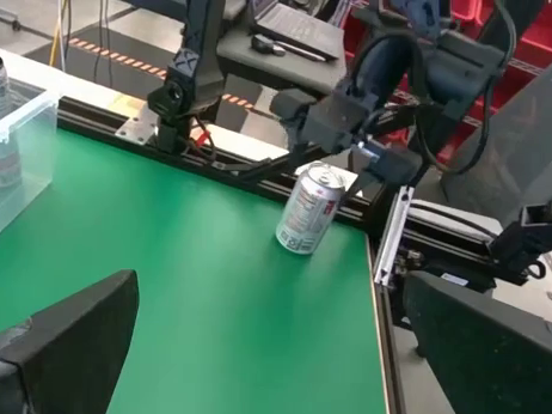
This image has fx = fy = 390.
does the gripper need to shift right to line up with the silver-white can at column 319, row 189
yes
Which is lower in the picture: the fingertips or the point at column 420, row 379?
the point at column 420, row 379
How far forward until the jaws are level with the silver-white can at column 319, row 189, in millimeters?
384 millimeters
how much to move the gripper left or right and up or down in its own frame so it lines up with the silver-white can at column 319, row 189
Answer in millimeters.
right: 92 millimeters, then down: 78 millimeters
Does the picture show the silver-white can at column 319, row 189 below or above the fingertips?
above
